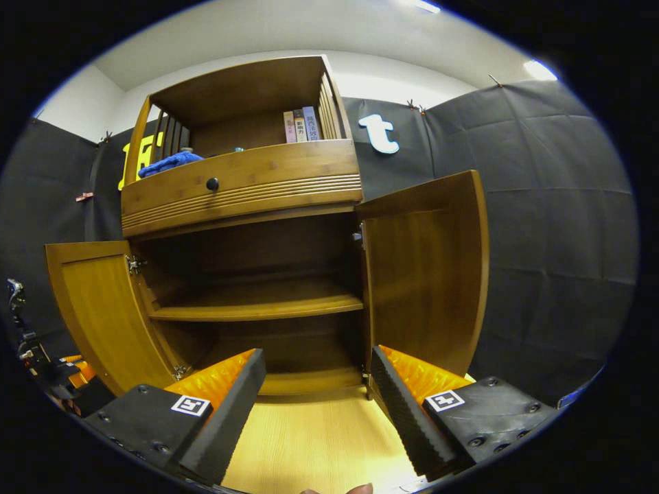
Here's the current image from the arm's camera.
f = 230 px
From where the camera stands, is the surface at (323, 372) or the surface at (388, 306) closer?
The surface at (388, 306).

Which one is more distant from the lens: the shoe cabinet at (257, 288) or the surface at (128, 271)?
The shoe cabinet at (257, 288).

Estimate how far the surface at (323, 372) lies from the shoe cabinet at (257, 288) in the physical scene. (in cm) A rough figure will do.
About 37 cm.

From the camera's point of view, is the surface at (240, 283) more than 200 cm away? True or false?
False.

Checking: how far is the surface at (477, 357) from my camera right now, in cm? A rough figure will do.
About 83 cm.

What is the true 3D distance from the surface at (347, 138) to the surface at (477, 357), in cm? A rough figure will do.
About 125 cm.

